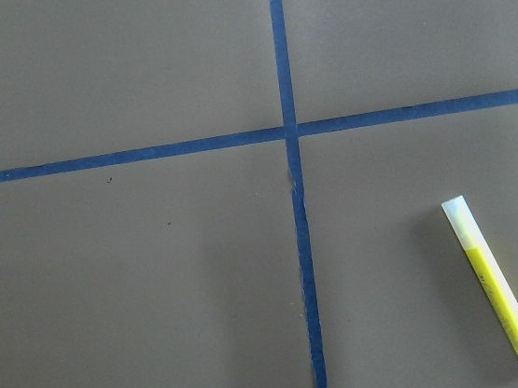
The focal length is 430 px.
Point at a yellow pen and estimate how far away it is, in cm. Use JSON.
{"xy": [496, 286], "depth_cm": 29.4}
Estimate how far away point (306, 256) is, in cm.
33.1
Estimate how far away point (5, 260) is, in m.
0.384
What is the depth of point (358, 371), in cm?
32.1
